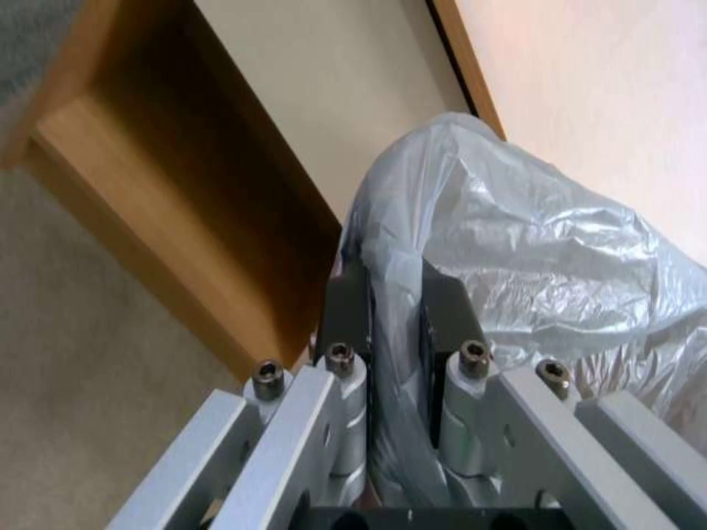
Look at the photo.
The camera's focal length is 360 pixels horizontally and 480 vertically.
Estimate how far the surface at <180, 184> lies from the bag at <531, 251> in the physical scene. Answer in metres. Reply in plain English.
Going straight from the bag at <531, 251> to the surface at <180, 184> covers 0.445 m.
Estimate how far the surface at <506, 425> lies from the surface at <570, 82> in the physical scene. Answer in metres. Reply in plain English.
Going straight from the surface at <570, 82> to the surface at <506, 425> covers 0.669 m.
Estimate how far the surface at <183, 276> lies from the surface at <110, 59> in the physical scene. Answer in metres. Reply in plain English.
Going straight from the surface at <110, 59> to the surface at <183, 276> covers 0.201 m.
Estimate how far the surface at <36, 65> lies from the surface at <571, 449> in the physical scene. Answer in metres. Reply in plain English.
Going straight from the surface at <571, 449> to the surface at <36, 65> covers 0.593 m.
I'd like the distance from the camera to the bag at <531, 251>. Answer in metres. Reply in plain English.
The bag at <531, 251> sits 0.151 m from the camera.
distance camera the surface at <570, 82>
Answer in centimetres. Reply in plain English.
The surface at <570, 82> sits 59.7 cm from the camera.
